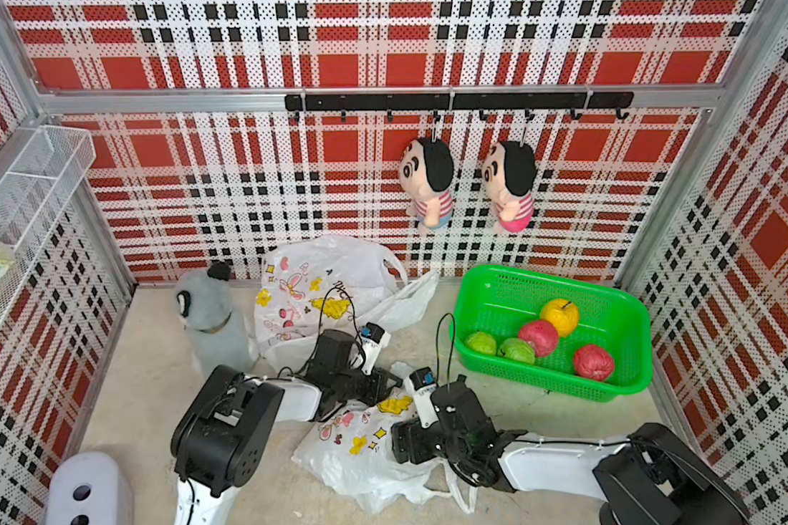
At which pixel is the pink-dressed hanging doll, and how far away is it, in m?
(509, 171), 0.940 m
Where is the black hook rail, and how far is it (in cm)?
(573, 104), 90.3 cm
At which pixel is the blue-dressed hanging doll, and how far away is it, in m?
(427, 166), 0.925 m
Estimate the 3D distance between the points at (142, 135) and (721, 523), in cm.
104.5
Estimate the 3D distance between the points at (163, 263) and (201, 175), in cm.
28.2
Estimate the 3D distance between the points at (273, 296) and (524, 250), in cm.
59.4
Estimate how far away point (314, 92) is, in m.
0.92
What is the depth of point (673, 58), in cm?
88.2
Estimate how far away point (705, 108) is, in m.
0.93
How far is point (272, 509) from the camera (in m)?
0.90
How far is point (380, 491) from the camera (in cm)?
82.0
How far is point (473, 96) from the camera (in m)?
0.90
